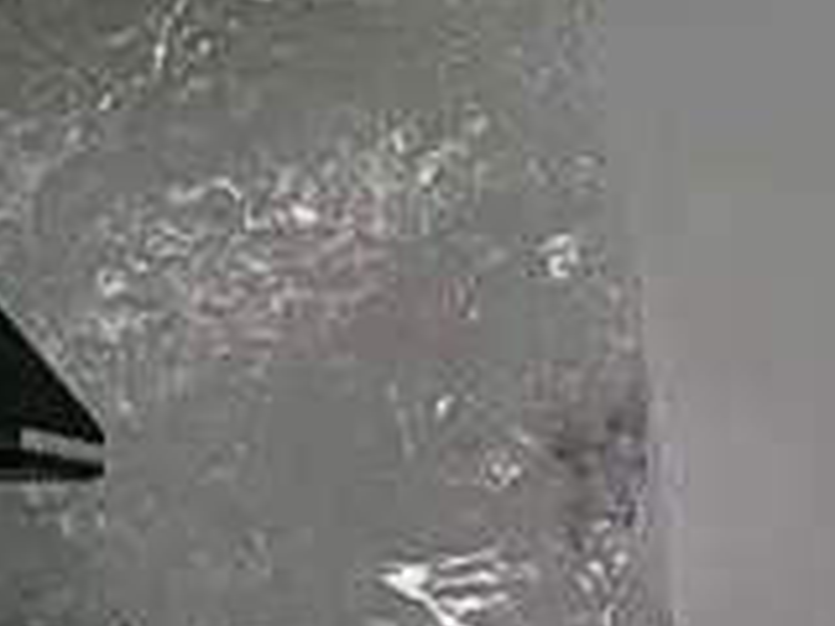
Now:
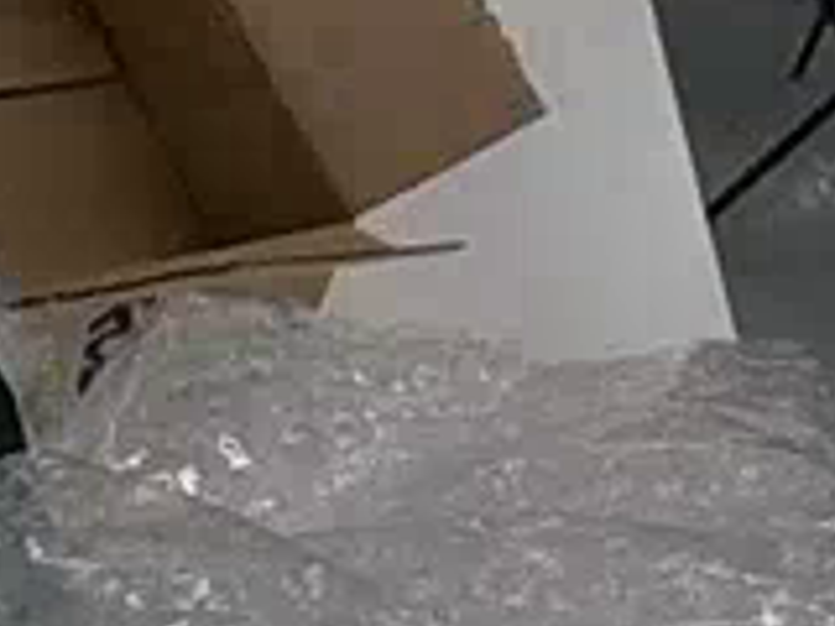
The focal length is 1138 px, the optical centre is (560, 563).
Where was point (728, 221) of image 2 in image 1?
out of view
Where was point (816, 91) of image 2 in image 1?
out of view
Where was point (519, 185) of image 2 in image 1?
out of view
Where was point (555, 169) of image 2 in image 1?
out of view
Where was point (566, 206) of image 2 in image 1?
out of view
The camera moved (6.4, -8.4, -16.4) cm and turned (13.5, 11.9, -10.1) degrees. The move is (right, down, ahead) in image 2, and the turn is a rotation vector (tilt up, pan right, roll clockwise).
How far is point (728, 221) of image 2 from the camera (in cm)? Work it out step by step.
Match in image 1: out of view, so can't triangulate
Estimated depth ≈ 225.0 cm
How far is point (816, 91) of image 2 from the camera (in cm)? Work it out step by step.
Match in image 1: out of view, so can't triangulate
Estimated depth ≈ 257.9 cm
